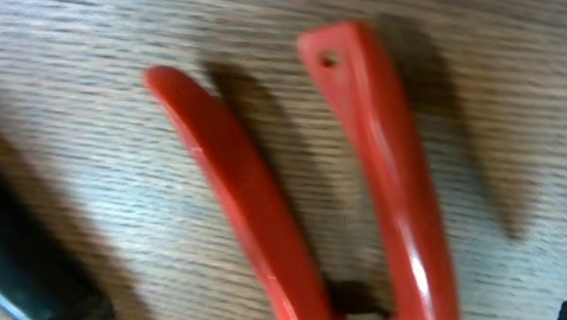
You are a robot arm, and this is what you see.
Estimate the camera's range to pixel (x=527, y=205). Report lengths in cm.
9.9
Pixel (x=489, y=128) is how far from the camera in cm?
9.3
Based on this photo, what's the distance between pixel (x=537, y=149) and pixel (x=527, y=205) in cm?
1.4
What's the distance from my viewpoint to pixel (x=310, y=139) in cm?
10.4
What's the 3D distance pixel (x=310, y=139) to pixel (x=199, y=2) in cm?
3.8
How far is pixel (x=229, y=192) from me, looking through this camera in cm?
9.5
